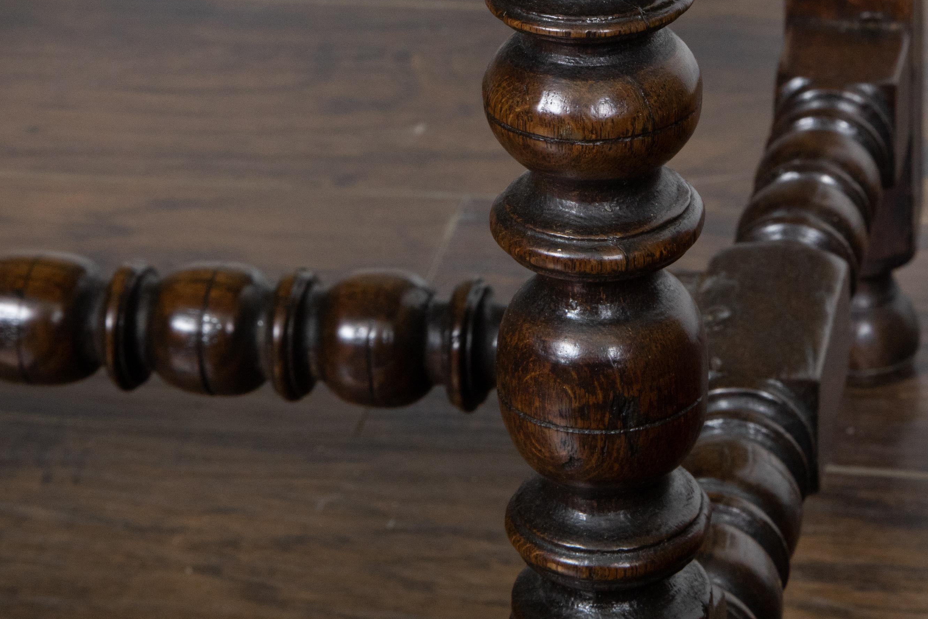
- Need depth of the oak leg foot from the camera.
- 1022 millimeters
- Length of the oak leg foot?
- 42 millimeters
